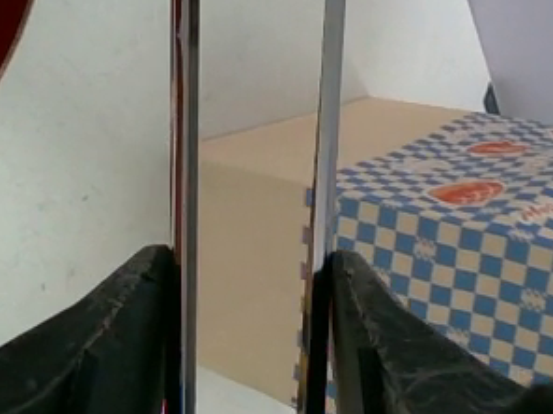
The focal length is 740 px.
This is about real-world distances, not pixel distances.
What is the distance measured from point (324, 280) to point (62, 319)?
0.055 meters

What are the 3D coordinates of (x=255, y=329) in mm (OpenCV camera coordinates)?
(-14, 78, 472)

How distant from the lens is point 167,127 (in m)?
0.471

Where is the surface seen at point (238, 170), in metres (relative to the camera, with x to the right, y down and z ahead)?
(-0.023, -0.023, 0.452)

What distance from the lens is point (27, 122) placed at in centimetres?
38.1

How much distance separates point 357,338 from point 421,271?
0.303 metres

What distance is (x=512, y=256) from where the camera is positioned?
0.364 m

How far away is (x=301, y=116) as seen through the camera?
1.955ft

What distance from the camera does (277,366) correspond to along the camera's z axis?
0.468 m

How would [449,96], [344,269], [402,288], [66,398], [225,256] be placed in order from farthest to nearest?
1. [449,96]
2. [225,256]
3. [402,288]
4. [344,269]
5. [66,398]

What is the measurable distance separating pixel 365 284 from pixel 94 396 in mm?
49

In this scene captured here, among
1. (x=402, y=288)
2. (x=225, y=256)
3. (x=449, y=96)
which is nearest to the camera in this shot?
(x=402, y=288)

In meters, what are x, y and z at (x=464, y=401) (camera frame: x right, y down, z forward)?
(0.019, 0.019, 0.073)

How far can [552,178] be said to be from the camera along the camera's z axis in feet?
1.412

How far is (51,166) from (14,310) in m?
0.081

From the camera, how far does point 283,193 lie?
0.435 meters

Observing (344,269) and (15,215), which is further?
(15,215)

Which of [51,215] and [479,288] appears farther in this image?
[51,215]

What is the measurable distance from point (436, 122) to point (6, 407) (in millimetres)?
554

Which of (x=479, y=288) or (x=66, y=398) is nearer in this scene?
(x=66, y=398)

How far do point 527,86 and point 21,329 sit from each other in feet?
2.552

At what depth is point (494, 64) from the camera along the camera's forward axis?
3.149ft

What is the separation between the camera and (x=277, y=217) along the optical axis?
441 millimetres
